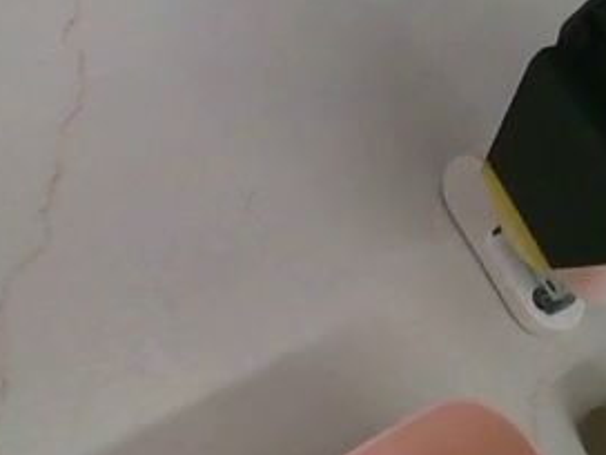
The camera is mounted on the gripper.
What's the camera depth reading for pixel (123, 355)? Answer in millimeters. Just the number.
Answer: 242
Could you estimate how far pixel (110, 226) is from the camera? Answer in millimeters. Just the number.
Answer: 258
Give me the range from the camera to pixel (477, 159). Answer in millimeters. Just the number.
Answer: 320
